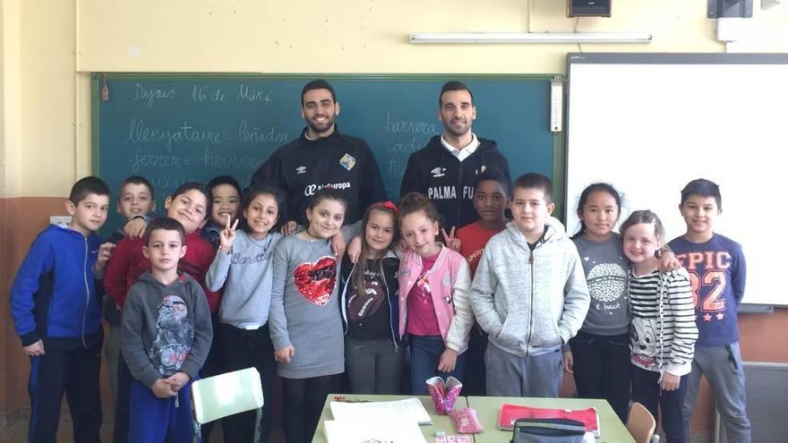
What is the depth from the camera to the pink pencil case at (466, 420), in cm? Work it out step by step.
Edges: (450, 412), (482, 431)
True size across the view ~ 11.3 cm
Apparent size = sqrt((482 - 450)**2 + (431 - 412)**2) = 37 px
Focal length ~ 620 px
Depth = focal length * true size / apparent size = 620 * 11.3 / 37 = 189.4 cm
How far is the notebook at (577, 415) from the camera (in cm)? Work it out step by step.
Edges: (498, 417), (599, 423)
True size across the view ~ 31.6 cm
Apparent size = sqrt((599 - 498)**2 + (423 - 417)**2) = 101 px
Depth = focal length * true size / apparent size = 620 * 31.6 / 101 = 194.0 cm
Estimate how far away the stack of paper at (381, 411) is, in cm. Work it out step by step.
Edges: (330, 407), (427, 412)
True size across the view ~ 30.4 cm
Apparent size = sqrt((427 - 330)**2 + (412 - 407)**2) = 97 px
Depth = focal length * true size / apparent size = 620 * 30.4 / 97 = 194.3 cm
